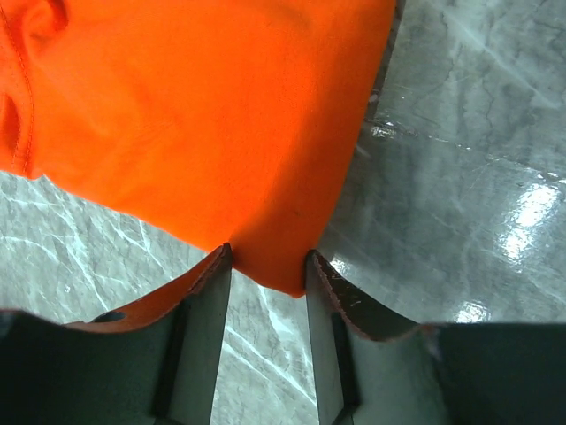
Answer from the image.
1. Estimate the camera's range to pixel x=70, y=20.
roughly 17 centimeters
2. Is pixel x=353, y=399 nearer the camera than pixel x=325, y=120 is?
yes
3. Relative to the camera, is pixel x=267, y=387 nearer than pixel x=202, y=400?
no
